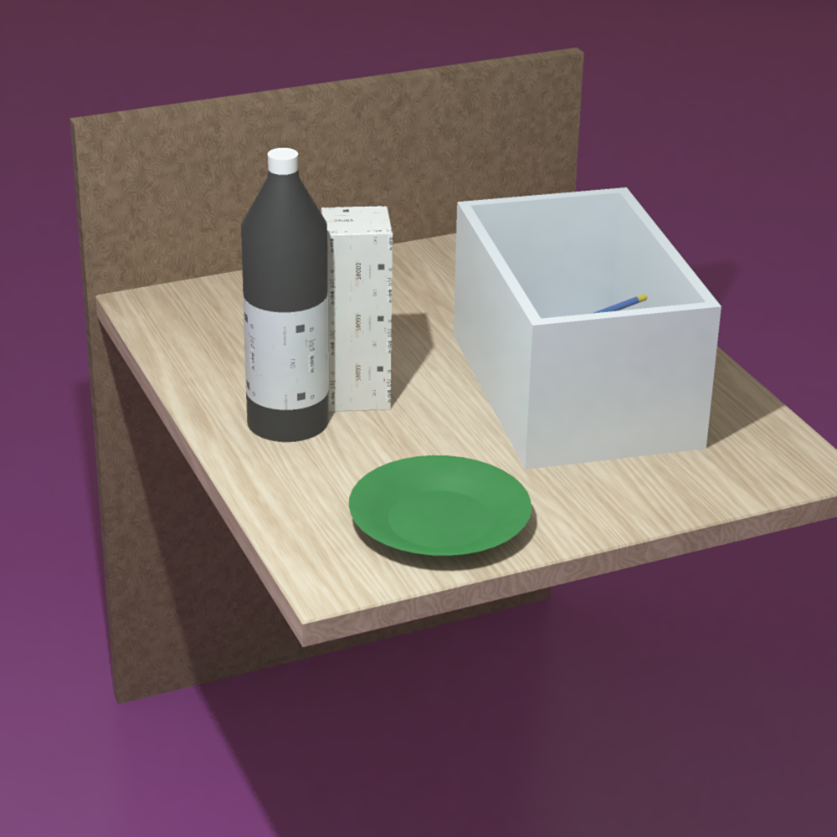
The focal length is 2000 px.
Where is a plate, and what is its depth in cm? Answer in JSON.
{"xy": [439, 505], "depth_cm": 201.6}
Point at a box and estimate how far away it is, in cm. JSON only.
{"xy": [359, 307], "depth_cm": 211.7}
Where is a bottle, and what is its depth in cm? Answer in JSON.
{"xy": [285, 306], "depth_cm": 204.0}
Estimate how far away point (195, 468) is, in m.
2.113
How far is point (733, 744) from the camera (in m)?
2.670
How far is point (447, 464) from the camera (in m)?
2.057
